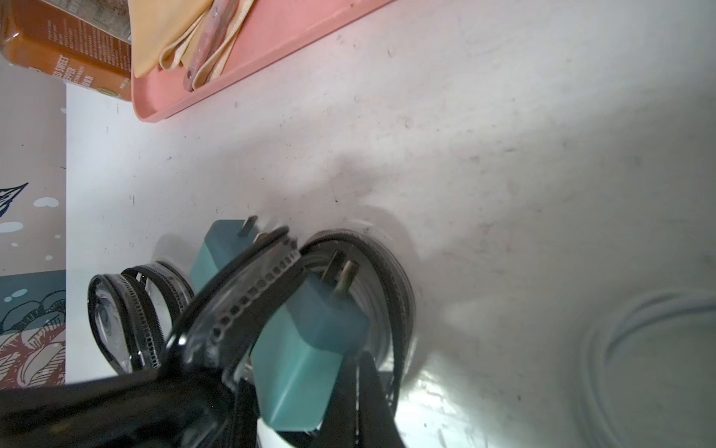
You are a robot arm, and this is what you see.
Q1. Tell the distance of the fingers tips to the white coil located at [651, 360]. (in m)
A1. 0.090

